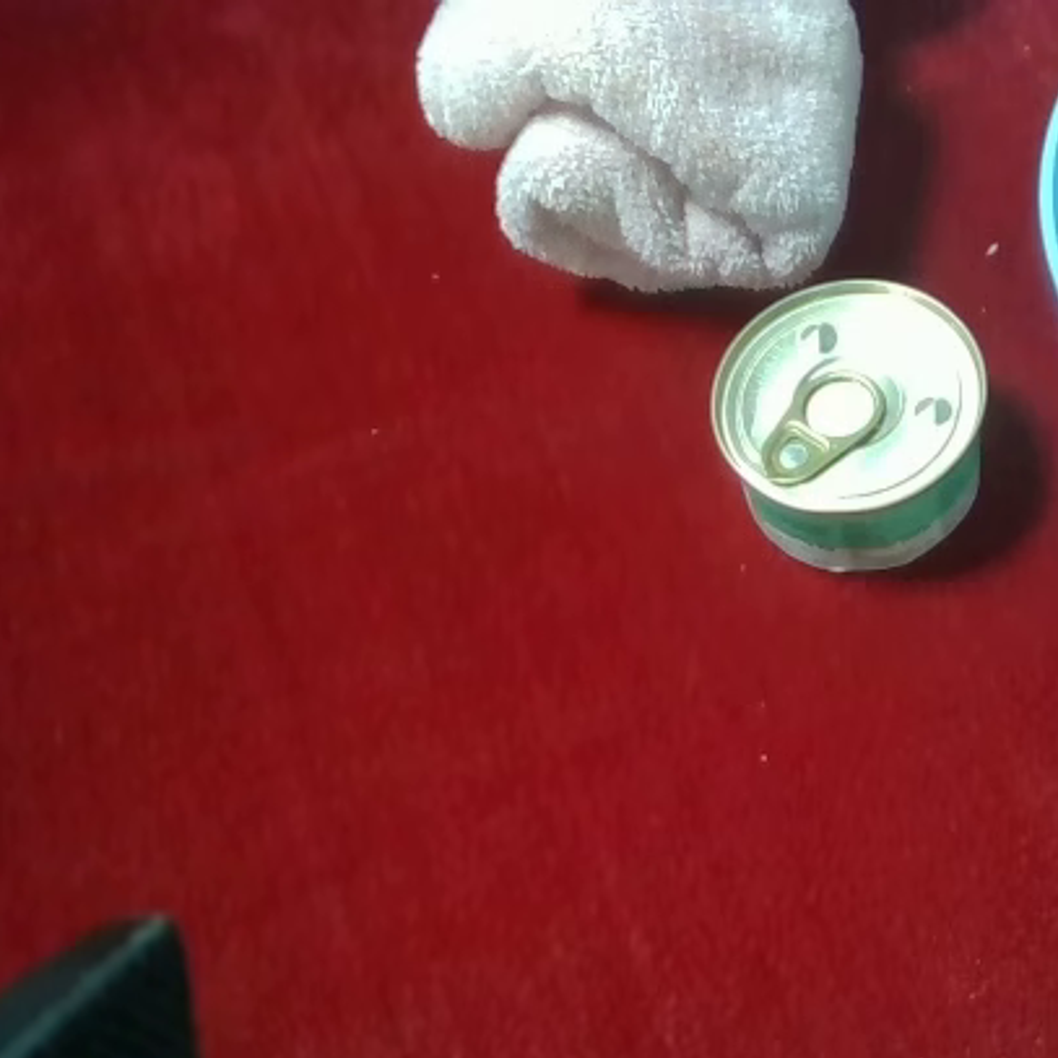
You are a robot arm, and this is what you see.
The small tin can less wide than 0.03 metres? no
